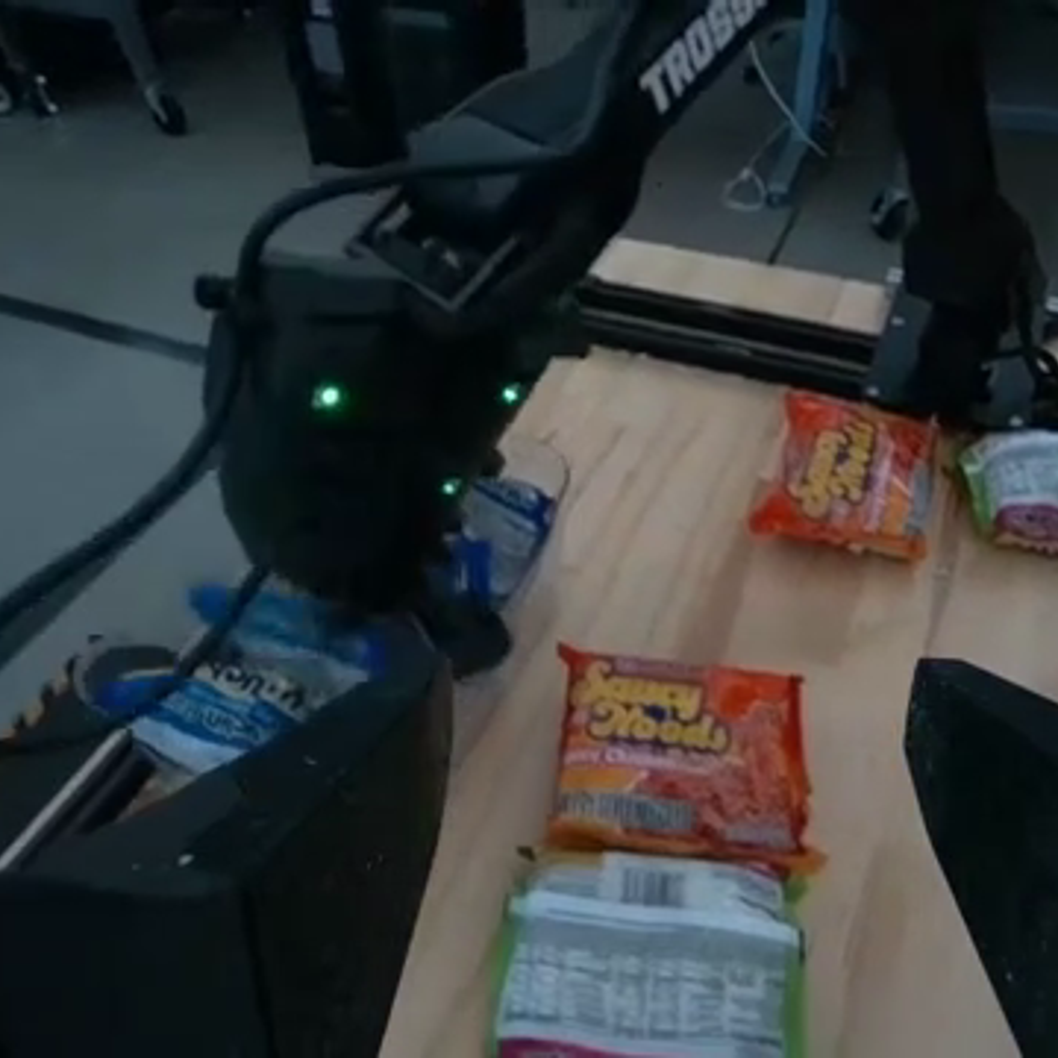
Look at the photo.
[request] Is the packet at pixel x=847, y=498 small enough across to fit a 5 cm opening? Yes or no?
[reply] No.
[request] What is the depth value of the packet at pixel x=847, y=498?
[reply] 64.7 cm.
